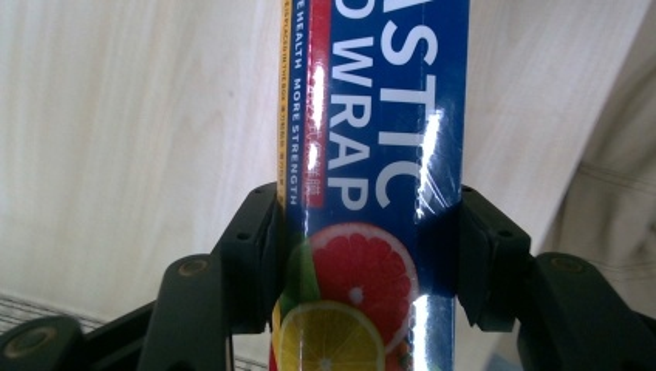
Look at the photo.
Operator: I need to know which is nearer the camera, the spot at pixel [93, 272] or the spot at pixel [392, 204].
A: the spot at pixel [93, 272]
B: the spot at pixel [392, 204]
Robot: B
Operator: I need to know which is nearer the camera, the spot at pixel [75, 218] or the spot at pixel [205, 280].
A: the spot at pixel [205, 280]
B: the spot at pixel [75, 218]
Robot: A
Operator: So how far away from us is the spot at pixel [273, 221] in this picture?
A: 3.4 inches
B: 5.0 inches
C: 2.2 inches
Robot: A
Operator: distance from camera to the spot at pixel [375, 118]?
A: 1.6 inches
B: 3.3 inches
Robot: B
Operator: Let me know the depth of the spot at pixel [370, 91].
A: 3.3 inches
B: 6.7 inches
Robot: A
